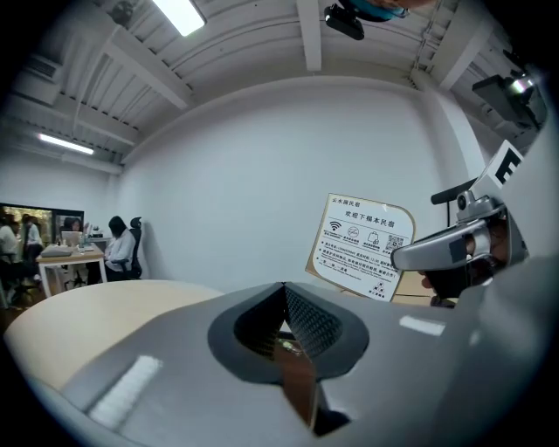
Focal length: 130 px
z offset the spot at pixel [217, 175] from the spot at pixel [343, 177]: 0.8 feet.
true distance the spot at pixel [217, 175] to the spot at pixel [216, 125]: 2.3 feet.
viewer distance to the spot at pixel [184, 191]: 4.4 feet.
